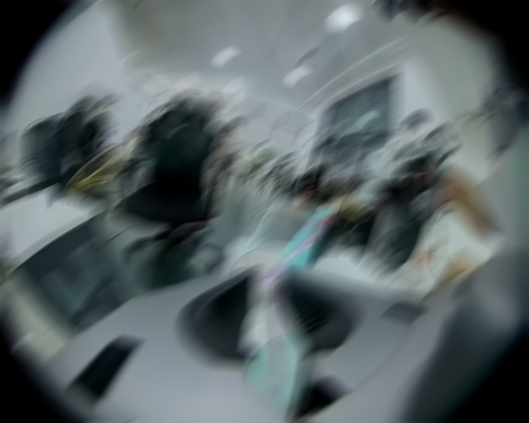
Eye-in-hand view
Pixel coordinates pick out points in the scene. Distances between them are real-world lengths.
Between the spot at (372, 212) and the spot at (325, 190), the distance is 9.0 feet.
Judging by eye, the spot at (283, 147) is 19.0 feet from the camera.
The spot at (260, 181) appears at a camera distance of 19.2 feet.
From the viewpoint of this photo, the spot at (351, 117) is 10.4 feet away.
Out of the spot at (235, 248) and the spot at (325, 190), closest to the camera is the spot at (235, 248).
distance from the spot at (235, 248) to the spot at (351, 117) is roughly 17.4 feet
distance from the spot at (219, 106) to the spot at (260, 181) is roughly 13.2 feet
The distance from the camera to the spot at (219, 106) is 14.5 feet.
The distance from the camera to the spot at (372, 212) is 5.1 feet.
